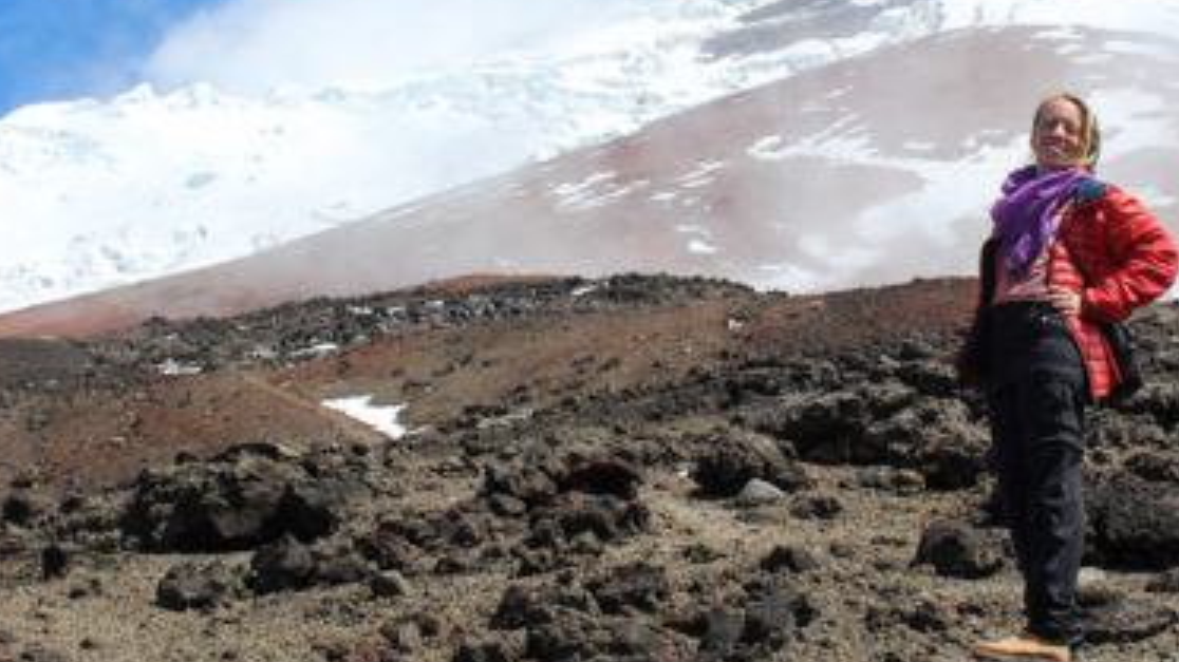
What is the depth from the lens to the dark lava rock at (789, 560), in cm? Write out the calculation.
Edges: (760, 560), (819, 563)
Real size parallel to the image plane ≈ 28.4 cm
Apparent size = √((819 - 760)² + (563 - 560)²) = 59 px
Focal length ≈ 1400 px
Depth = focal length × real size / apparent size = 1400 × 28.4 / 59 = 673.9 cm
